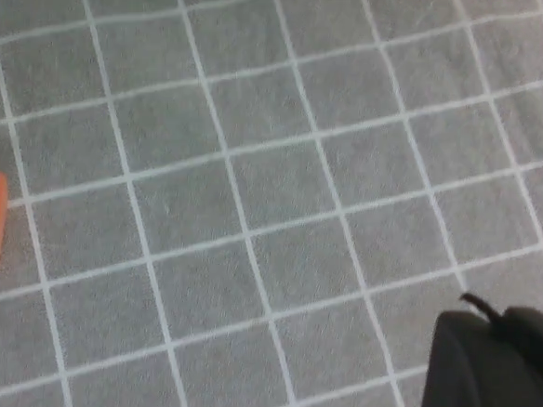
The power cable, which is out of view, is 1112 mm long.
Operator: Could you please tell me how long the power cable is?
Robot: 1112 mm.
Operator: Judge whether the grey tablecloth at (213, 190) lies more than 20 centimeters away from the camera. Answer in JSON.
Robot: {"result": true}
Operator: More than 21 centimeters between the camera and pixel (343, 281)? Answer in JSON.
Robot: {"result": true}
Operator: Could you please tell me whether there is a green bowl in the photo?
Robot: No, there isn't.
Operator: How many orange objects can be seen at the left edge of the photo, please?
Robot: There is one orange object at the left edge.
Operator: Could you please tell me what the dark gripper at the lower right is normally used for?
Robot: Grasping and holding objects.
